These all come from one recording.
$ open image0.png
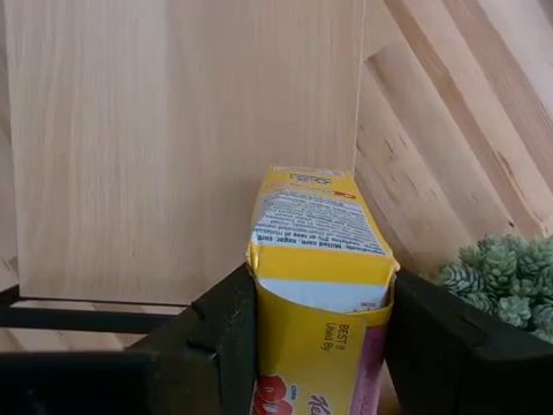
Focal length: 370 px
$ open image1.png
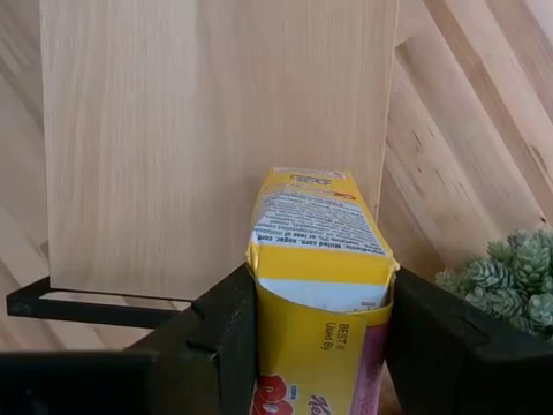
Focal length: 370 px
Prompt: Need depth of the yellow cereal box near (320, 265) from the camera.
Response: Estimated at 8.7cm.

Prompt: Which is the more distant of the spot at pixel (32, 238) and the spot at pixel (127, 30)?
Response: I'd go with the spot at pixel (32, 238).

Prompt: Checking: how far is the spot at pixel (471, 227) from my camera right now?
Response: Somewhere near 35.2cm.

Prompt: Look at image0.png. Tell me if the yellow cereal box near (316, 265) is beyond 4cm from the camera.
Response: Yes.

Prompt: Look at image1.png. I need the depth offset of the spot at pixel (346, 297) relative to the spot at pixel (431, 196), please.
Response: Looks like -26.6cm.

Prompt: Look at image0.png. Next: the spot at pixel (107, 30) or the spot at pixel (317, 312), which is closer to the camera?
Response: the spot at pixel (317, 312)

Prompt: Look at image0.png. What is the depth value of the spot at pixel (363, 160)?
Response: About 35.7cm from the camera.

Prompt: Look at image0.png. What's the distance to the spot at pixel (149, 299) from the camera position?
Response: It's about 22.5cm away.

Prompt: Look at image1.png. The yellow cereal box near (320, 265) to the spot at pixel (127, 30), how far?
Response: Roughly 18.9cm in a straight line.

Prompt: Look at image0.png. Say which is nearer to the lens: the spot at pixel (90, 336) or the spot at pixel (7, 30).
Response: Going with the spot at pixel (7, 30).

